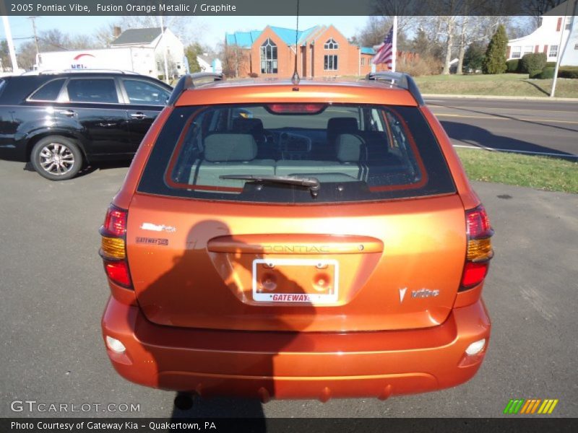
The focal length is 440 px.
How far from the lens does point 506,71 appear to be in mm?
47094

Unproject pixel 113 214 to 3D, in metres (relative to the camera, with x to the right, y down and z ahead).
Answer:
(-0.81, -0.01, 2.00)

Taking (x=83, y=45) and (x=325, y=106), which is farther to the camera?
(x=83, y=45)

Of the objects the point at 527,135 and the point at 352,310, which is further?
the point at 527,135

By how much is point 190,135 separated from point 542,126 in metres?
16.0

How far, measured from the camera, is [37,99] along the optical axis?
25.3 ft

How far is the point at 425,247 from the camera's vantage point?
1853mm

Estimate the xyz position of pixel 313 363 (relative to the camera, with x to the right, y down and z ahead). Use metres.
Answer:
(0.10, 0.63, 1.87)

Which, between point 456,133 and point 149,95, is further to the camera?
point 456,133

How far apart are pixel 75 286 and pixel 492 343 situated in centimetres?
345

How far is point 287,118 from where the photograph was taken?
4082 mm

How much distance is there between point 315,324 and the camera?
1938 mm

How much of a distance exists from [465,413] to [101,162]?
7.66 metres

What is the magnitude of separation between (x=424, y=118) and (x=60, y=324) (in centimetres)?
295

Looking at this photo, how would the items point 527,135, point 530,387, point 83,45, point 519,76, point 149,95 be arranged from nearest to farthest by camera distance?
point 530,387
point 149,95
point 527,135
point 519,76
point 83,45

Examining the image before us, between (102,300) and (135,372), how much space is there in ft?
5.92

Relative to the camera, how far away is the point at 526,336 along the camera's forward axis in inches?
124

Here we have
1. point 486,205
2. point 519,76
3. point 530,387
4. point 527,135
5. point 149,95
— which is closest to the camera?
point 530,387

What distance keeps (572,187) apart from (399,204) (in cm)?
621

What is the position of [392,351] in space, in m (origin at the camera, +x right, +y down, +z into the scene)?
(0.45, 0.58, 1.87)

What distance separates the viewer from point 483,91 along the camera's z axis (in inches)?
1277

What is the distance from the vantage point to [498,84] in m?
33.8

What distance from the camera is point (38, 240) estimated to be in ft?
16.4
